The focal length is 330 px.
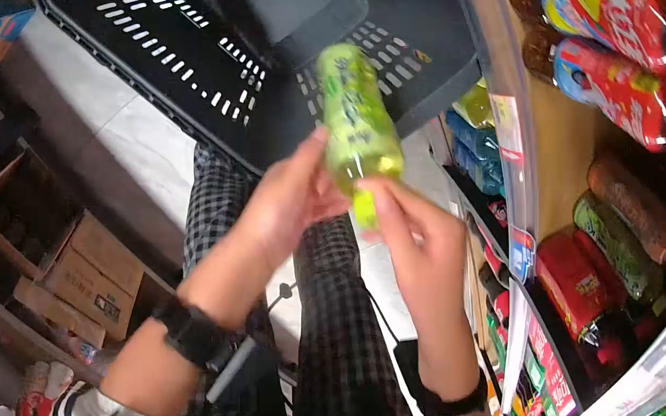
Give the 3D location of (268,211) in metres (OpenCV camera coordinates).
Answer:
(-0.047, 0.002, 0.242)

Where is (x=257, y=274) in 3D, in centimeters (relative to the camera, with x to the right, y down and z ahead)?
(-5.7, 5.0, 24.2)

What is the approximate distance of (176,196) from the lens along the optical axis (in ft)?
2.832

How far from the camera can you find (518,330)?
65.5 centimetres

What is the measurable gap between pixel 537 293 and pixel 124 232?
39.88 inches

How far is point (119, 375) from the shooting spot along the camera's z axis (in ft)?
0.597

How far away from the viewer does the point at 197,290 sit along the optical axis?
8.64 inches

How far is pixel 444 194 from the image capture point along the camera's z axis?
943 millimetres

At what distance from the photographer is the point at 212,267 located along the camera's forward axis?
0.226 metres

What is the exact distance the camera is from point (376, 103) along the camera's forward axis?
0.276 m

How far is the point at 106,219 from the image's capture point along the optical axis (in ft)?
2.628

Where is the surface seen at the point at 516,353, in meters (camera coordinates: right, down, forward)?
(0.504, 0.371, 0.730)

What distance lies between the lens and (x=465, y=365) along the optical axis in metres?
0.228

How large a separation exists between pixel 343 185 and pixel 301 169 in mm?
35
